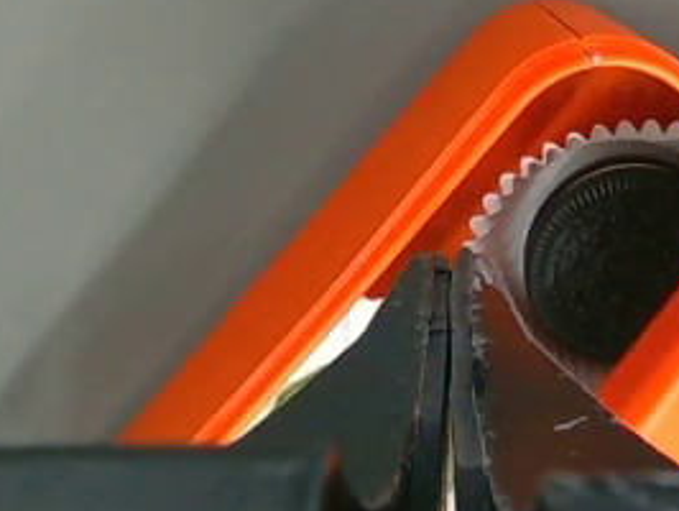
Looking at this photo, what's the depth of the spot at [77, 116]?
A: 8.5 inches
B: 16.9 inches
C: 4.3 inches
A

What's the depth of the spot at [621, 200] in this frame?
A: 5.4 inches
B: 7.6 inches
B

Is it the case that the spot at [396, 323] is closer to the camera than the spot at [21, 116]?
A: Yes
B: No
A

